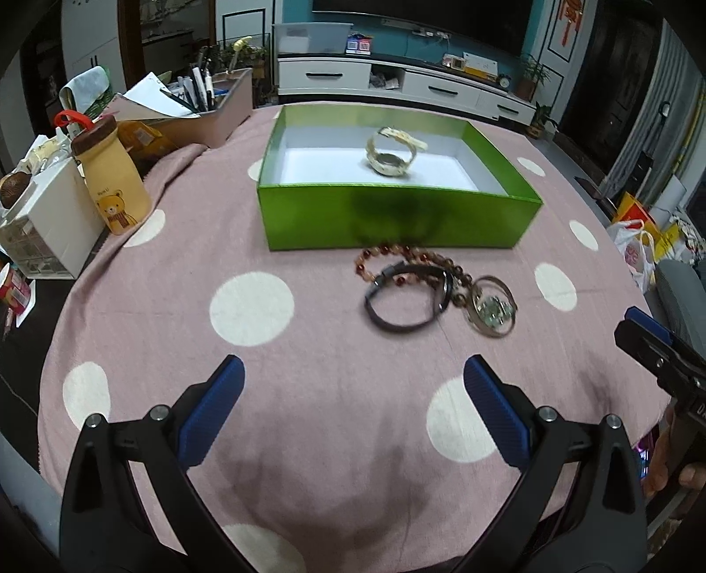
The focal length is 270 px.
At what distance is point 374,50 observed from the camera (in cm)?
148.9

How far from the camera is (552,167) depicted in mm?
480

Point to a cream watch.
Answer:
(392, 152)

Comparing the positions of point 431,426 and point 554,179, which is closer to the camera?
point 431,426

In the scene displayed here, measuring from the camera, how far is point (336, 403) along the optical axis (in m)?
0.17

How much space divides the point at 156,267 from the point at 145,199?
0.12 metres

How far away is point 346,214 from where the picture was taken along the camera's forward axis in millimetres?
220

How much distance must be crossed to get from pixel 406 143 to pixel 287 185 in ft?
0.60

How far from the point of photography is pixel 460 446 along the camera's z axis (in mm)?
159

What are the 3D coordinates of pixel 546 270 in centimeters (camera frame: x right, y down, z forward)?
(23.7, -1.1, 27.1)

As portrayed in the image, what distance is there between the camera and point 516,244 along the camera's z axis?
0.907ft

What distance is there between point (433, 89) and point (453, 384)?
2.00 m

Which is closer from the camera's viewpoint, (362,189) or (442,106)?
(362,189)

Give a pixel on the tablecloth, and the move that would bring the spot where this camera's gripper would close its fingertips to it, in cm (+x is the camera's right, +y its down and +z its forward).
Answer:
(331, 419), offset (-1.5, 6.1, 3.7)

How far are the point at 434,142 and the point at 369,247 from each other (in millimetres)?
241

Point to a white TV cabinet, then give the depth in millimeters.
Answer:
(396, 82), 1532 millimeters

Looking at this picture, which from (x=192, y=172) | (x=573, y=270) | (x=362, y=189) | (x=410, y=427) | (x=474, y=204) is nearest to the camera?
(x=410, y=427)

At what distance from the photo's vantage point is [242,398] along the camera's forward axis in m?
0.17

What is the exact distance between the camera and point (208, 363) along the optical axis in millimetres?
179

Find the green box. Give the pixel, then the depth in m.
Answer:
(396, 220), 0.231 m

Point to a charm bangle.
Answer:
(492,309)

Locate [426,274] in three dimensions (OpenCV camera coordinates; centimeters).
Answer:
(6.4, -0.4, 22.9)
